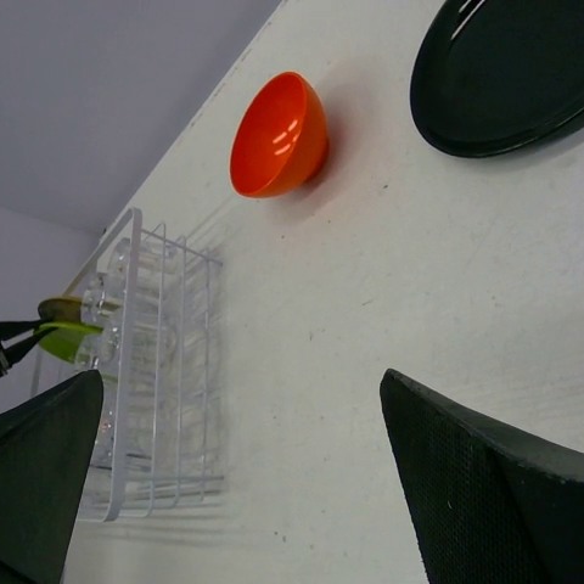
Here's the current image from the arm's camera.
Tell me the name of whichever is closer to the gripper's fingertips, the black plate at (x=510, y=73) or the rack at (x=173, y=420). the black plate
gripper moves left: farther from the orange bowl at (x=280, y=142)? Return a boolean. true
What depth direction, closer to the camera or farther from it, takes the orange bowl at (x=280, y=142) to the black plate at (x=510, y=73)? closer
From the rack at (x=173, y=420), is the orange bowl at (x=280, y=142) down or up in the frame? up
